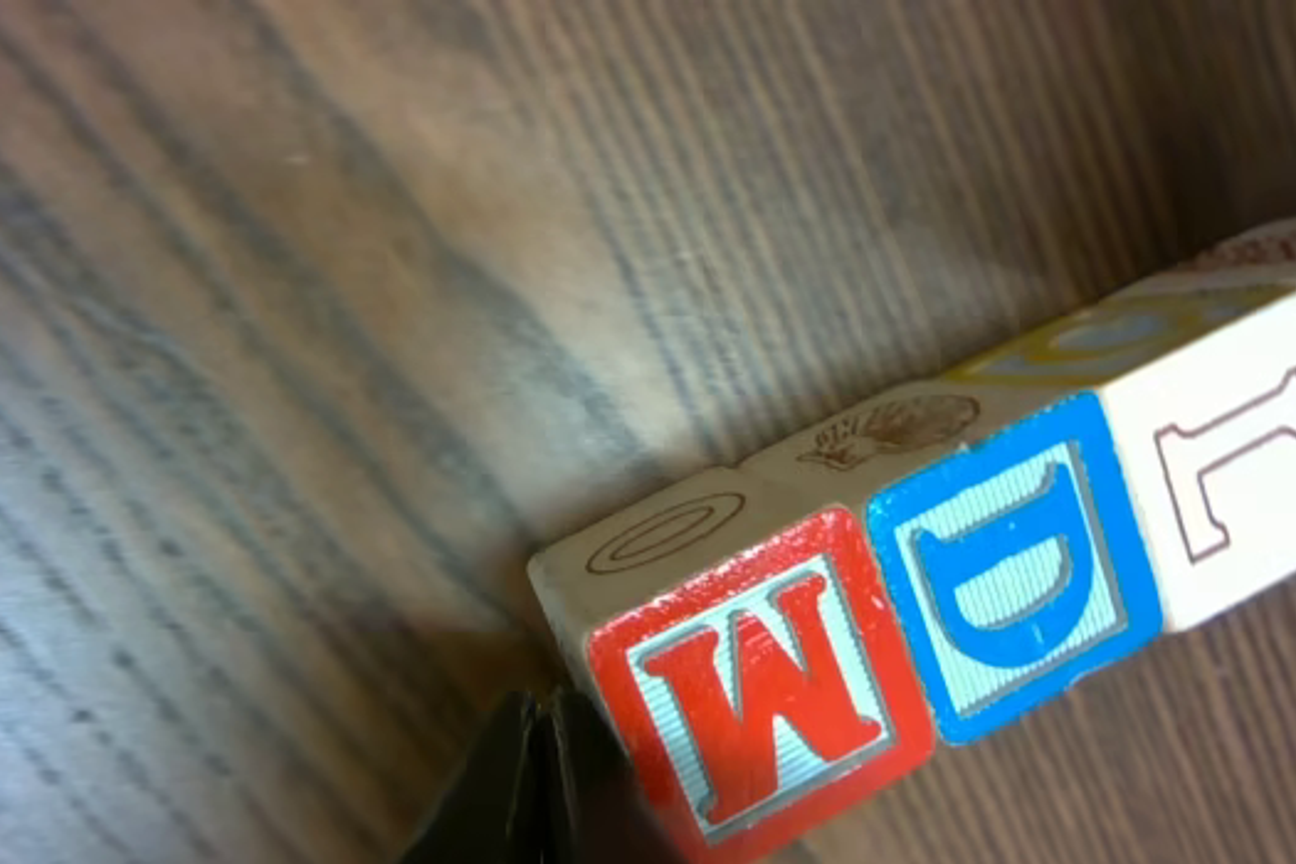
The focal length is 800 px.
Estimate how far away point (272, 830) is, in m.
0.101
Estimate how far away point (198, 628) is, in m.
0.097
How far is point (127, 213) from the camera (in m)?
0.092
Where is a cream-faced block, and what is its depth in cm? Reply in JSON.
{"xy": [1200, 366], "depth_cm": 8.7}
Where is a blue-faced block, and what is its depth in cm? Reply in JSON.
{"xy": [1003, 529], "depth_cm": 8.5}
